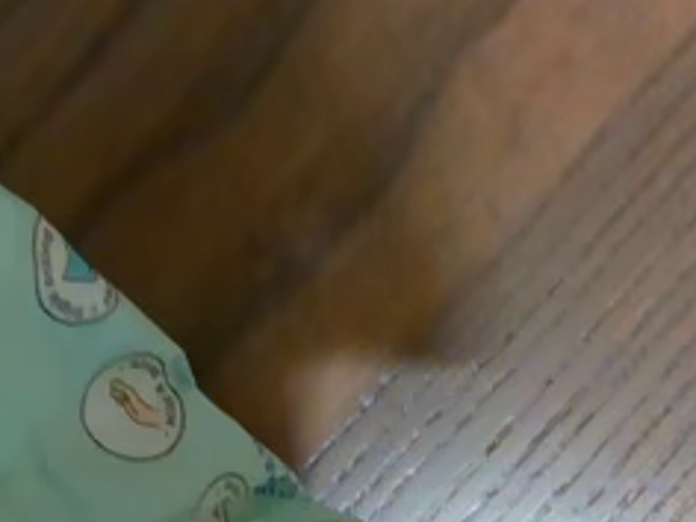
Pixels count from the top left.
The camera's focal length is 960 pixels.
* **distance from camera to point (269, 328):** 13 cm.
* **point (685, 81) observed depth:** 13 cm.
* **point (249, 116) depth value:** 12 cm.
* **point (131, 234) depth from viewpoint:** 12 cm.
